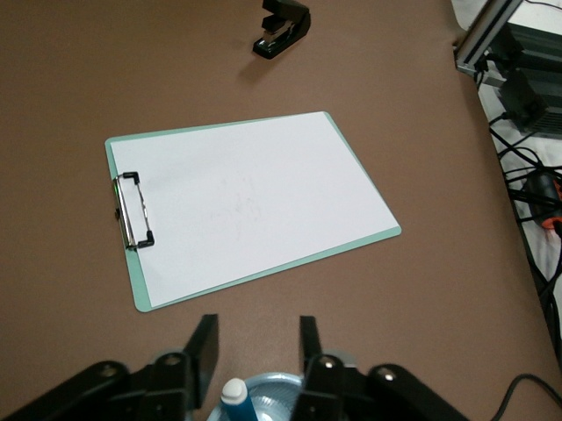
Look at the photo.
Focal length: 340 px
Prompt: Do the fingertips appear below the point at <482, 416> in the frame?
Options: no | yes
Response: no

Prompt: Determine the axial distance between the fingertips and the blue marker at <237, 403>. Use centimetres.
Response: 1.3 cm.

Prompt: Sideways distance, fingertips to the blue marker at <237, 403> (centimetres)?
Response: Left by 1.4 cm.

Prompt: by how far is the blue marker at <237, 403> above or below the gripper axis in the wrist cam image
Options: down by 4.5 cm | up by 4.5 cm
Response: down by 4.5 cm

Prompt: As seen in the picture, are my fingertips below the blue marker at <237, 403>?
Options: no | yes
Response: no

